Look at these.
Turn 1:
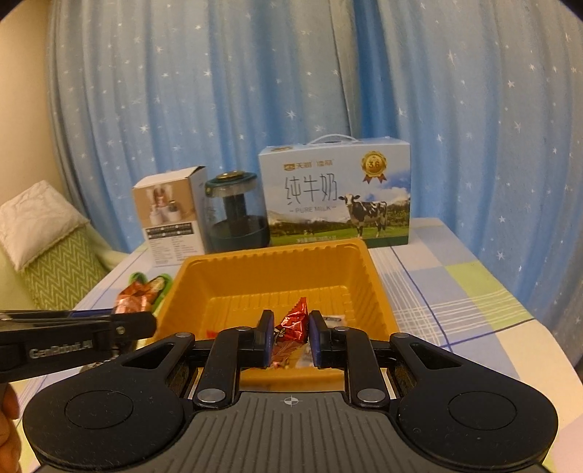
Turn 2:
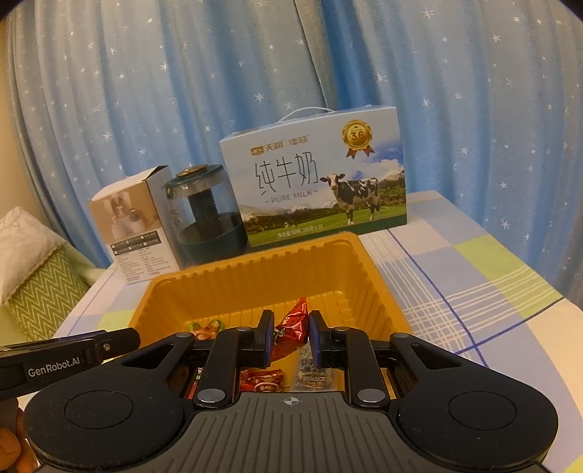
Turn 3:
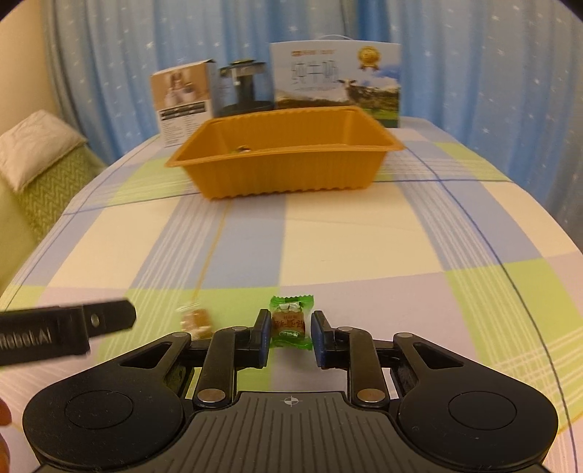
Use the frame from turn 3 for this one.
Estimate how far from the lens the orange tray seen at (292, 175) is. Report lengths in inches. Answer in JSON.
{"estimate_in": 12.0}
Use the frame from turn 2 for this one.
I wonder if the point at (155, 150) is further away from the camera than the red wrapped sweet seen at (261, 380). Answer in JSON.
{"estimate": true}
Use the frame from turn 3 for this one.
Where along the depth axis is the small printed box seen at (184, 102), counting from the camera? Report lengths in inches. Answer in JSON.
{"estimate_in": 19.7}
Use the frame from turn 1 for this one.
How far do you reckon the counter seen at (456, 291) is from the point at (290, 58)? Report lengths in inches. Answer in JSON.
{"estimate_in": 28.2}
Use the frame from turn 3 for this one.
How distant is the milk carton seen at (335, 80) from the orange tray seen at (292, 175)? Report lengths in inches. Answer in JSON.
{"estimate_in": 13.1}
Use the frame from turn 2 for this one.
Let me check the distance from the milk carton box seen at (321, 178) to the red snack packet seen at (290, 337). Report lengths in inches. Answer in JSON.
{"estimate_in": 12.4}
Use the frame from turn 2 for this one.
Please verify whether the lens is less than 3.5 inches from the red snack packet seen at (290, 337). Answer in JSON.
{"estimate": false}
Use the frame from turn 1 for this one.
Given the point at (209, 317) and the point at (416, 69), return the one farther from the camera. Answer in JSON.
{"estimate": "point at (416, 69)"}
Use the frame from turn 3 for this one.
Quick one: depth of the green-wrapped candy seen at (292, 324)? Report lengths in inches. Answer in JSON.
{"estimate_in": 5.4}
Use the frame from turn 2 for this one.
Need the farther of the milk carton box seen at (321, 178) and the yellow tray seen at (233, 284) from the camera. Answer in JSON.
{"estimate": "milk carton box"}
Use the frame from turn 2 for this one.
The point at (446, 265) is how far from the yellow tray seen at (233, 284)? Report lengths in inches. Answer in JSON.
{"estimate_in": 11.2}
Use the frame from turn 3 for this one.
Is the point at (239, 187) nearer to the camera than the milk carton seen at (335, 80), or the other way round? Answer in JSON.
{"estimate": "point at (239, 187)"}
